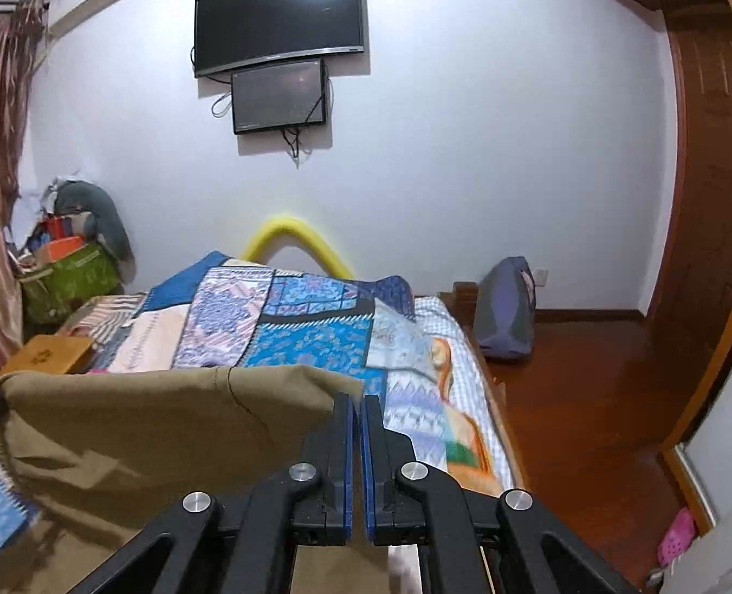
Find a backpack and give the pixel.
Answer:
[507,312]

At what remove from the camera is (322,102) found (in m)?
1.15

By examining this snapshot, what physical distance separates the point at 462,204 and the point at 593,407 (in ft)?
3.35

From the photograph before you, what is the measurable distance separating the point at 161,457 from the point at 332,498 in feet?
0.42

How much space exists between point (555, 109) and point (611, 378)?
4.114ft

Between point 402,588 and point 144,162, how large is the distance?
1782 millimetres

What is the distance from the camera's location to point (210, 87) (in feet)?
3.77

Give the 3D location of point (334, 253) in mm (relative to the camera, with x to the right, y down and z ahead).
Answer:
(-142, -198, 1494)

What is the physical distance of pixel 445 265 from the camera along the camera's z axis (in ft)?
4.99

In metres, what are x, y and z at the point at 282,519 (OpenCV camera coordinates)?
(-0.018, 0.047, 0.058)

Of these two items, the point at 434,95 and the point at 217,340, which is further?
the point at 434,95

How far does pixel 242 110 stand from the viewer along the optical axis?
3.758 feet

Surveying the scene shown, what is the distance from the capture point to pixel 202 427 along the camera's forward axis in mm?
134

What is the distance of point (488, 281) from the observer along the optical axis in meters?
1.46

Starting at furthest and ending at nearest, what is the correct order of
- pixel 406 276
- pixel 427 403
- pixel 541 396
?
1. pixel 406 276
2. pixel 541 396
3. pixel 427 403

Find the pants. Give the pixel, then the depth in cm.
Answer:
(144, 426), 13.1 cm

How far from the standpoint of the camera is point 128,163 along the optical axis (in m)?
1.26

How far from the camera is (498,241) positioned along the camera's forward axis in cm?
146.7

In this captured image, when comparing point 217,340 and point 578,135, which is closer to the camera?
point 217,340
